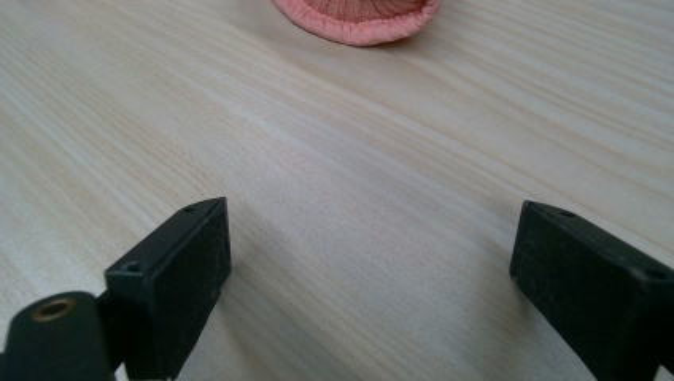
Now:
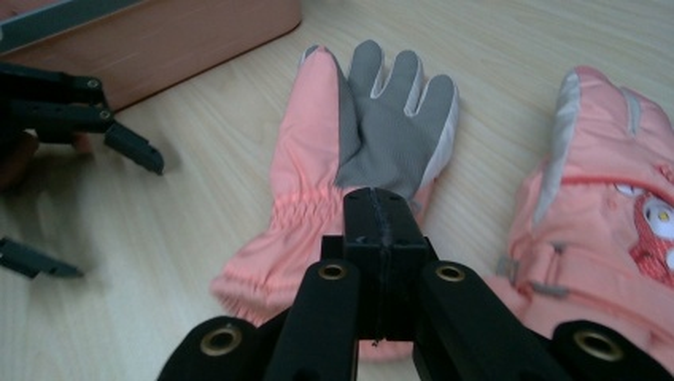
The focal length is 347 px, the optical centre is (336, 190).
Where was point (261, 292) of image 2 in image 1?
out of view
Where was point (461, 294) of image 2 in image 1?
on the gripper
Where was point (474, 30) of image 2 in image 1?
out of view
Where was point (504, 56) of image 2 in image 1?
out of view
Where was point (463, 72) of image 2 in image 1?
out of view
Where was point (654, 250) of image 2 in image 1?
out of view
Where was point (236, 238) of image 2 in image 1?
out of view
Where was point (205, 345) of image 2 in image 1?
on the gripper
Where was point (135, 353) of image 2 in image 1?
out of view
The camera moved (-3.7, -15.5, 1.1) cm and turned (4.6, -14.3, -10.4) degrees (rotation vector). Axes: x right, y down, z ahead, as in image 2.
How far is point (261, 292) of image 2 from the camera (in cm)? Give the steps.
Match in image 1: out of view, so can't triangulate
Depth ≈ 15.7 cm
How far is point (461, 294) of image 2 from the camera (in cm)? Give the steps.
Match in image 1: it moves with the camera, so can't triangulate
Depth ≈ 6.3 cm
